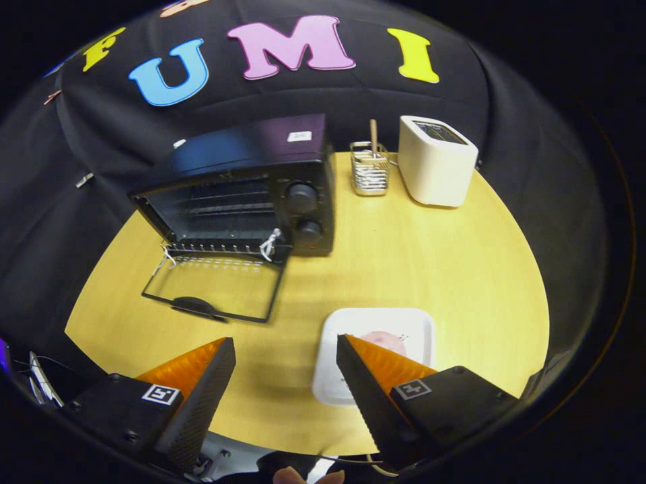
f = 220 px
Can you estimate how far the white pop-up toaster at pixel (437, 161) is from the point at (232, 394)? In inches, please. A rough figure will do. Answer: Somewhere around 22 in.
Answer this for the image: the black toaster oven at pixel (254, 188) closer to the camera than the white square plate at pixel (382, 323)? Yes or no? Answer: no
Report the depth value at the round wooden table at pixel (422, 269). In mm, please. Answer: Its depth is about 334 mm.
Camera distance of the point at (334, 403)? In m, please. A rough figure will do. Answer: 0.21 m from the camera.
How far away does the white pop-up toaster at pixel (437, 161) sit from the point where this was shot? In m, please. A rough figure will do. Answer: About 0.34 m.
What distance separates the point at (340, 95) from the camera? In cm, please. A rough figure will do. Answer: About 57 cm from the camera.
